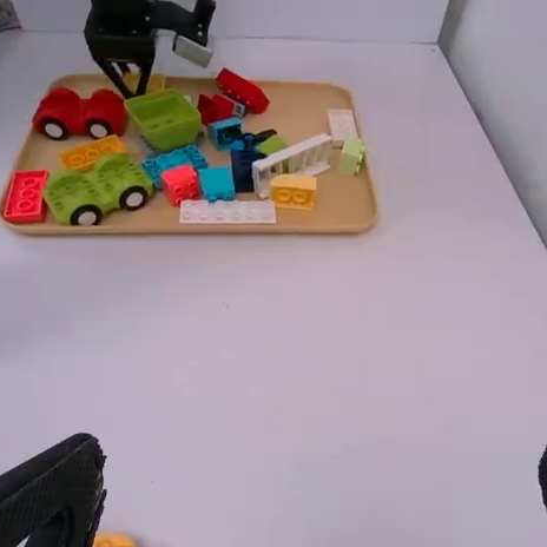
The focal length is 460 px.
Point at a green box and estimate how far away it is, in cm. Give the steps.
Position in the image: (167, 118)
Opposite edges: (140, 127), (196, 109)
Size in the image = √((196 - 140)² + (127 - 109)²) = 59 px
Real size ≈ 6.6 cm
Depth = focal length × real size / size in the image = 460 × 6.6 / 59 = 51.5 cm
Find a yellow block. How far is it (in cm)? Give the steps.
Position in the image: (80, 158)
Opposite edges: (63, 164), (122, 143)
Size in the image = √((122 - 63)² + (164 - 143)²) = 63 px
Real size ≈ 6.3 cm
Depth = focal length × real size / size in the image = 460 × 6.3 / 63 = 46.0 cm
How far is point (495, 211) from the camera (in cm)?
53.6
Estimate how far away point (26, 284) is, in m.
0.411
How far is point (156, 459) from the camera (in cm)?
33.9
